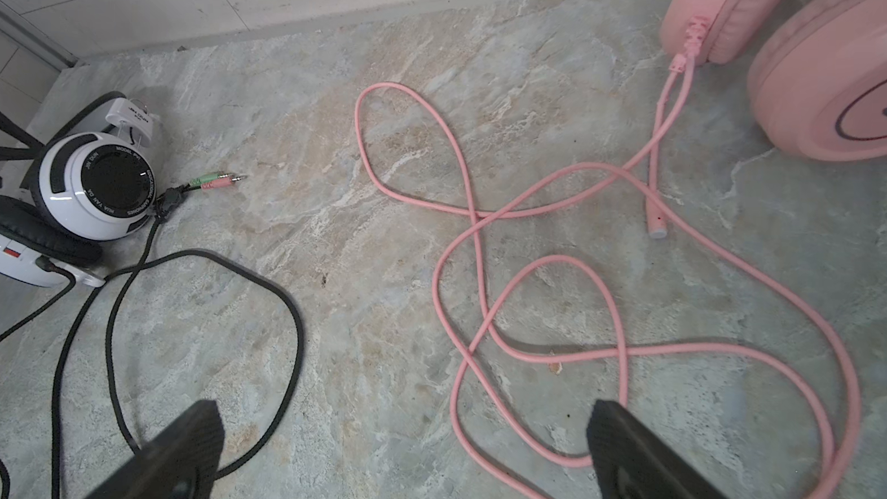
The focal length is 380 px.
- Which side is the headset at (88, 181) on compared to the pink headphones at (855, 77) in the image, right or left?
= left
- The headset at (88, 181) is fixed. To meet it, should the pink headphones at (855, 77) go farther from the camera or closer to the camera? Reply with one of those two words.
= farther
- Relative to the photo, should the headset at (88, 181) be pushed down or up so it arrives at the pink headphones at (855, 77)?
= up
